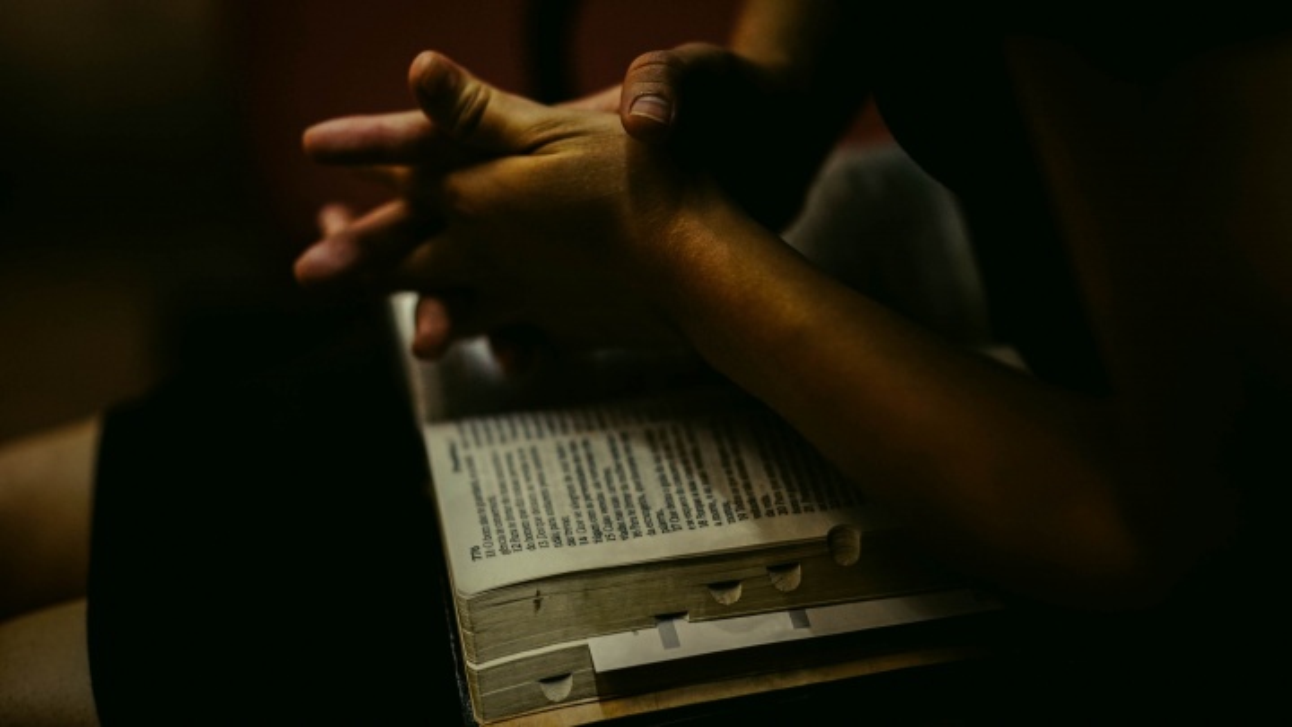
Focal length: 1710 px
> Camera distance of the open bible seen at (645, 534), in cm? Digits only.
59.9
